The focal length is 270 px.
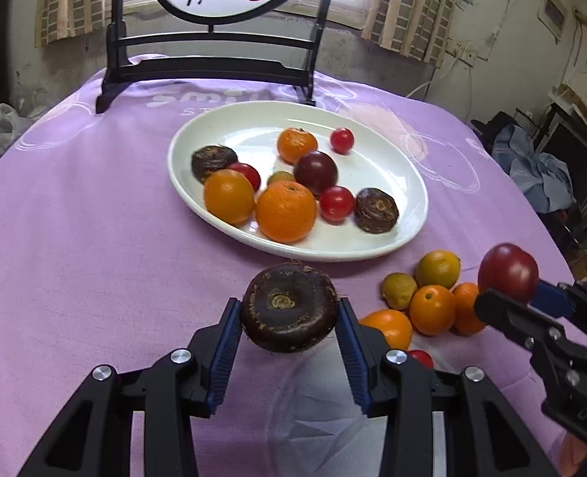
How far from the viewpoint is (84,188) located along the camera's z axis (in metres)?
0.20

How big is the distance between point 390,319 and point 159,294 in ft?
0.49

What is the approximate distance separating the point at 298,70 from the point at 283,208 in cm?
33.4

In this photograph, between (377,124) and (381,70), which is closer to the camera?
(377,124)

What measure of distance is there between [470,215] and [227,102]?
1.223 ft

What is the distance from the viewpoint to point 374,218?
0.22 meters

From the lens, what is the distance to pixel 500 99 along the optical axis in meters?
0.95

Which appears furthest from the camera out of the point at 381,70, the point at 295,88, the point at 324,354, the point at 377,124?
the point at 381,70

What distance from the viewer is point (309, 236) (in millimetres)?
214

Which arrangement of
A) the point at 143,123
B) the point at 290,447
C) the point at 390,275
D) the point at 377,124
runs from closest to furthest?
the point at 290,447, the point at 390,275, the point at 143,123, the point at 377,124

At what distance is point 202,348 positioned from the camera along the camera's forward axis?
8.4 cm

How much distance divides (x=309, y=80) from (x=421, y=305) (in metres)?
0.36

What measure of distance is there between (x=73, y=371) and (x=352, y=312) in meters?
0.17

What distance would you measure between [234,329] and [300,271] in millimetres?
38

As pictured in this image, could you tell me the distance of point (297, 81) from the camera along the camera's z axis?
400 millimetres

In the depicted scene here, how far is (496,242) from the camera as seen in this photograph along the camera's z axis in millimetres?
278

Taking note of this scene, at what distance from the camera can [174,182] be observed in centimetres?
18.5

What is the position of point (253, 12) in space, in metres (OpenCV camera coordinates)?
(-0.056, -0.328, 0.287)

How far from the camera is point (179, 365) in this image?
0.07m

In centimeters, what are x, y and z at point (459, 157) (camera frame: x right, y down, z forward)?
(29.7, -14.5, 40.0)

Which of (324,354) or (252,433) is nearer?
(252,433)

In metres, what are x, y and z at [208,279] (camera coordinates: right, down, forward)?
(-0.058, 0.028, 0.179)
